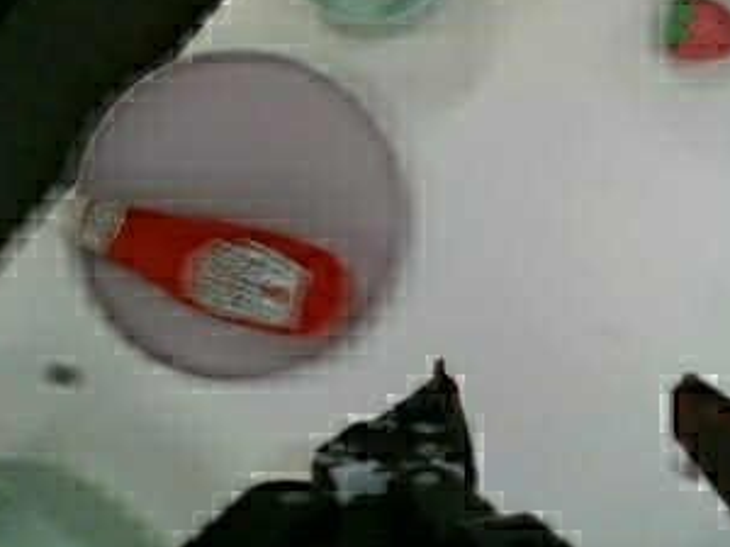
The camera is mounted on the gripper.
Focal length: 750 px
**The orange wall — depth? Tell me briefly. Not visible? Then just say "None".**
None

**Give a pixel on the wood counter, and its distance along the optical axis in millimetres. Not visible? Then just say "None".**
None

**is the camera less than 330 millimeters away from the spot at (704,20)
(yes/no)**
No

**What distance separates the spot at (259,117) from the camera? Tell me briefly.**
About 501 millimeters.

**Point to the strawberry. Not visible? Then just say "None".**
(704,25)

